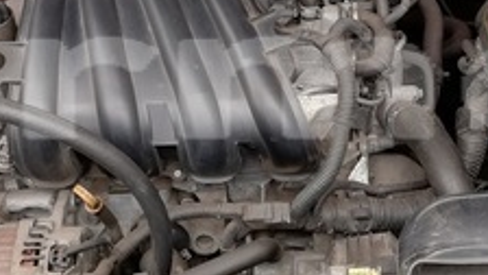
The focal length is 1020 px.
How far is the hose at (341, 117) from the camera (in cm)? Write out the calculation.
Edge pixels: (340, 35), (303, 222)
Actual span ≈ 18.3 cm
Apparent span = √((340 − 303)² + (222 − 35)²) = 191 px
Distance from the camera = focal length × actual span / apparent span = 1020 × 18.3 / 191 = 97.7 cm
